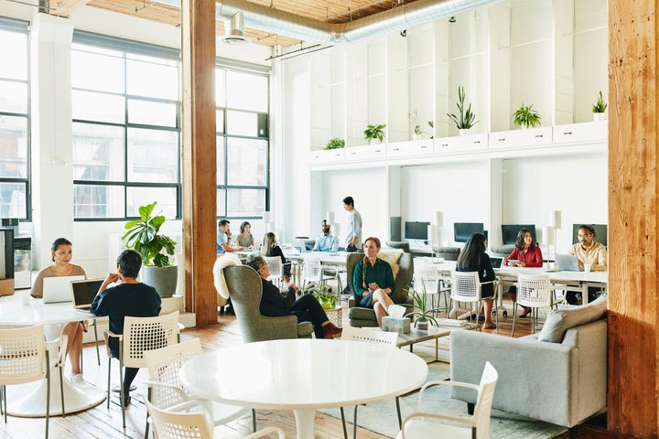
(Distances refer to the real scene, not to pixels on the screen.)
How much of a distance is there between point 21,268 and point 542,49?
29.4 feet

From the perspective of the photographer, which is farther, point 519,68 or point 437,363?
point 519,68

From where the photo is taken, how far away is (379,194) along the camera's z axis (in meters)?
12.1

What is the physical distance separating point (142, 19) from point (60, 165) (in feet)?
11.0

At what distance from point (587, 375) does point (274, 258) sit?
213 inches

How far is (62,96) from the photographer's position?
10.0 m

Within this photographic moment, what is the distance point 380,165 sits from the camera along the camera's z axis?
11398mm

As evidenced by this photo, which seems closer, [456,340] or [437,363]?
[456,340]

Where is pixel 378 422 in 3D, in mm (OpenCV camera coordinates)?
(331, 1372, 4070)

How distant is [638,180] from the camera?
374cm

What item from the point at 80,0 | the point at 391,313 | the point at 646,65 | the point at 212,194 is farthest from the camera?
the point at 80,0

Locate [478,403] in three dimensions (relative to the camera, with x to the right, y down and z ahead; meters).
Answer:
(0.60, 0.74, 2.43)

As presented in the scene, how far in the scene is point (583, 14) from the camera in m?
9.01

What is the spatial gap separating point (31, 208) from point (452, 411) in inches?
338

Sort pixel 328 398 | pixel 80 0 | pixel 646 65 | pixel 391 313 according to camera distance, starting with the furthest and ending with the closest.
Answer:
1. pixel 80 0
2. pixel 391 313
3. pixel 646 65
4. pixel 328 398

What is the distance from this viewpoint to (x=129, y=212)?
11555 millimetres

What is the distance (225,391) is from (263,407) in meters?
0.21

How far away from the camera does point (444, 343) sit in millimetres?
6391

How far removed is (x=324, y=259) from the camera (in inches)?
334

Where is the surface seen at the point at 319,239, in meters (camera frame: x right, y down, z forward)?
(-0.16, 0.34, 10.32)

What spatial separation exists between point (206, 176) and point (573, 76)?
5.79 meters

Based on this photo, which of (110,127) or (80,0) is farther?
(110,127)

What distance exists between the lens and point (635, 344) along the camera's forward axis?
12.4 ft
